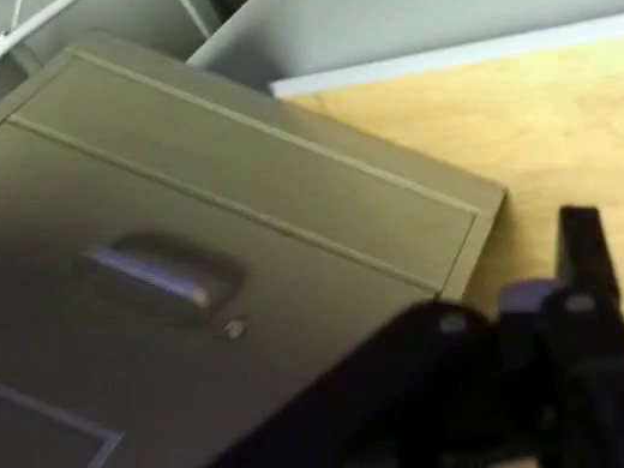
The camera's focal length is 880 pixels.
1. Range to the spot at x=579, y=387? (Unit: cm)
approx. 9.7 cm
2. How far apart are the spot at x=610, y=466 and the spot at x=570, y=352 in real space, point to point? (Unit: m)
approx. 0.028 m
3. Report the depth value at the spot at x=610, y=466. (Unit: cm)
approx. 8.4 cm
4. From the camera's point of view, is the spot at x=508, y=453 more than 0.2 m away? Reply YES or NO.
NO
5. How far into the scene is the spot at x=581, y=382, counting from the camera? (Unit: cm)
approx. 9.7 cm
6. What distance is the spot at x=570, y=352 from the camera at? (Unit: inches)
approx. 4.4 in
